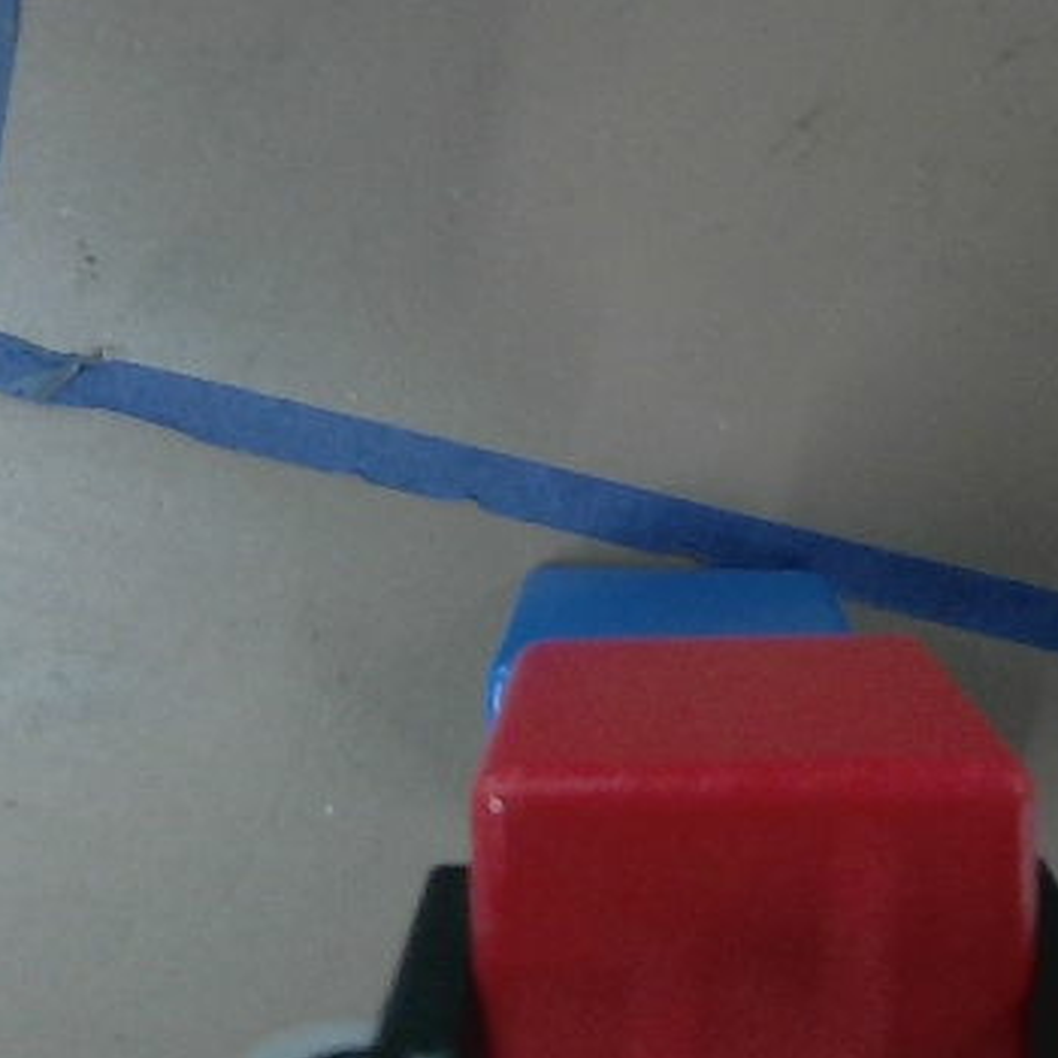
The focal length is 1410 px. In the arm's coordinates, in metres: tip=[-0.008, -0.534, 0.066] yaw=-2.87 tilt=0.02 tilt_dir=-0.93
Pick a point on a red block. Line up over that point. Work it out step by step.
Red block: pixel (754, 884)
Where the gripper would land: (732, 935)
Gap right in the picture ≈ 0.001 m
Gap up in the picture ≈ 0.021 m
Picture right, in the arm's axes = (cos(yaw), sin(yaw)) = (cos(-2.87), sin(-2.87)) = (-0.963, -0.268)
Picture up, in the arm's axes = (-sin(yaw), cos(yaw)) = (0.268, -0.963)
Move = gap right * picture right + gap up * picture up = 0.001 * (-0.963, -0.268) + 0.021 * (0.268, -0.963) = (0.005, -0.020) m
Goal = tip + move = (-0.008, -0.534) + (0.005, -0.020) = (-0.003, -0.554) m
Distance to move = sqrt(0.005^2 + (-0.020)^2) = 0.021 m
Lined up already (within 0.02 m)? 0.021 >= 0.02, so no
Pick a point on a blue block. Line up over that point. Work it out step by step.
Blue block: pixel (566, 603)
Where the gripper would land: (732, 935)
Gap right in the picture ≈ -0.021 m
Gap up in the picture ≈ 0.029 m
Picture right, in the arm's axes = (cos(yaw), sin(yaw)) = (cos(-2.87), sin(-2.87)) = (-0.963, -0.268)
Picture up, in the arm's axes = (-sin(yaw), cos(yaw)) = (0.268, -0.963)
Move = gap right * picture right + gap up * picture up = -0.021 * (-0.963, -0.268) + 0.029 * (0.268, -0.963) = (0.028, -0.022) m
Goal = tip + move = (-0.008, -0.534) + (0.028, -0.022) = (0.020, -0.556) m
Distance to move = sqrt(0.028^2 + (-0.022)^2) = 0.036 m
Lined up already (within 0.02 m)? 0.036 >= 0.02, so no
